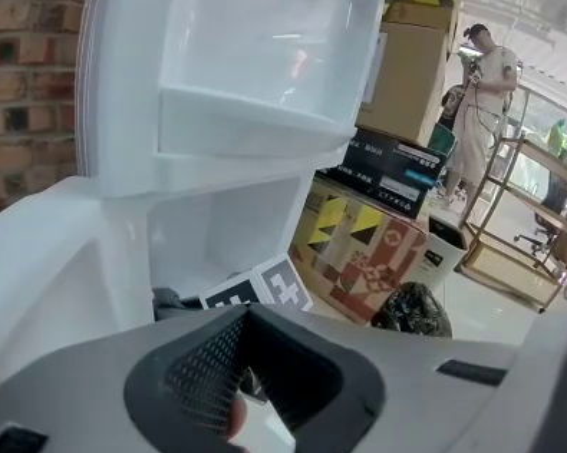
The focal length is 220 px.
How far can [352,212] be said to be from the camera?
44.8cm

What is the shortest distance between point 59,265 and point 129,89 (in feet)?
0.283

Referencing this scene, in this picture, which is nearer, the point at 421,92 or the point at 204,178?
the point at 204,178

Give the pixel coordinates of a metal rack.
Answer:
(537, 215)

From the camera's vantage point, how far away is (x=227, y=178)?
5.47 inches

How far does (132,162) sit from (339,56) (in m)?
0.266

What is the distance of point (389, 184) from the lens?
0.430 meters

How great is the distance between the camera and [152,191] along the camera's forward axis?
10.1 centimetres

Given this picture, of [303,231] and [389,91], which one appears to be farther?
[303,231]

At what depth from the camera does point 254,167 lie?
0.508 ft

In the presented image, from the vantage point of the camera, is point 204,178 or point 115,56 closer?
point 115,56

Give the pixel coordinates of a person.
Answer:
[480,101]

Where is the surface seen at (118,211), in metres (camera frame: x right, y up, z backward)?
(-0.095, 0.006, -0.104)

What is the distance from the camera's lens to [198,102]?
89 mm

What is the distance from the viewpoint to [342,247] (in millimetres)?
483

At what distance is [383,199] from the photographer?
0.447 metres

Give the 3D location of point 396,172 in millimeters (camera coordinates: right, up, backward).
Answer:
(233, 102, -414)

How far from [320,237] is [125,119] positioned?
465 mm

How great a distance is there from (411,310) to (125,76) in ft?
2.088
